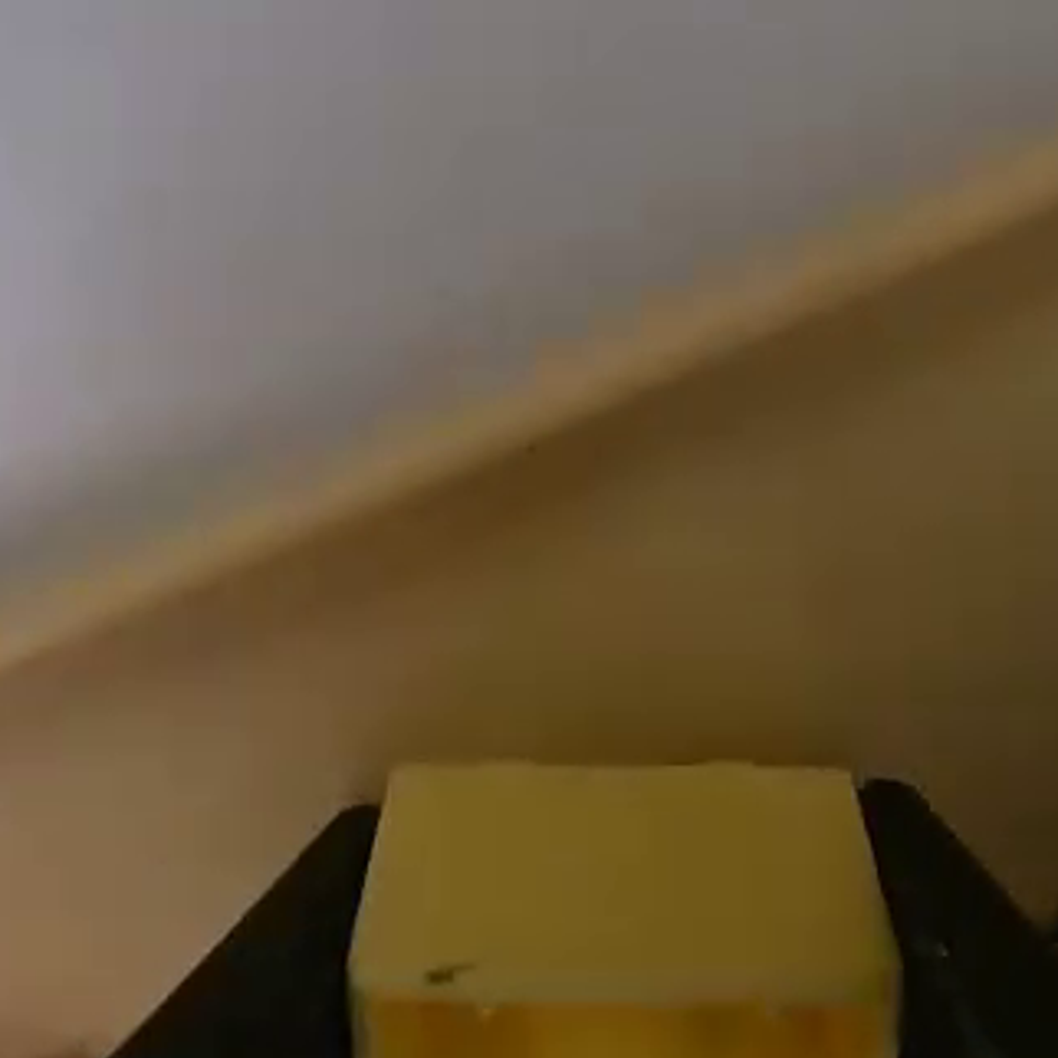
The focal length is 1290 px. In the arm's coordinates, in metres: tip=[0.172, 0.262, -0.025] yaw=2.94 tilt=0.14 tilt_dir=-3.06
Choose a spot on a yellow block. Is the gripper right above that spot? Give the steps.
Yellow block: at (622, 921)
Where the gripper would land: (623, 868)
Offset right in the picture: about -0.002 m
Offset up in the picture: about 0.010 m (measured parallel to the ground, though from here the point appears below the landing spot)
Picture right, in the arm's axes = (cos(yaw), sin(yaw)) = (cos(2.94), sin(2.94)) = (-0.980, 0.200)
Picture up, in the arm's axes = (-sin(yaw), cos(yaw)) = (-0.200, -0.980)
Move = offset right * picture right + offset up * picture up = -0.002 * (-0.980, 0.200) + 0.010 * (-0.200, -0.980) = (0.000, -0.010) m
New position = tip + move = (0.172, 0.262) + (0.000, -0.010) = (0.172, 0.252) m
Distance to move = sqrt(0.000^2 + (-0.010)^2) = 0.010 m
Lined up (within 0.02 m)? 0.010 < 0.02, so yes
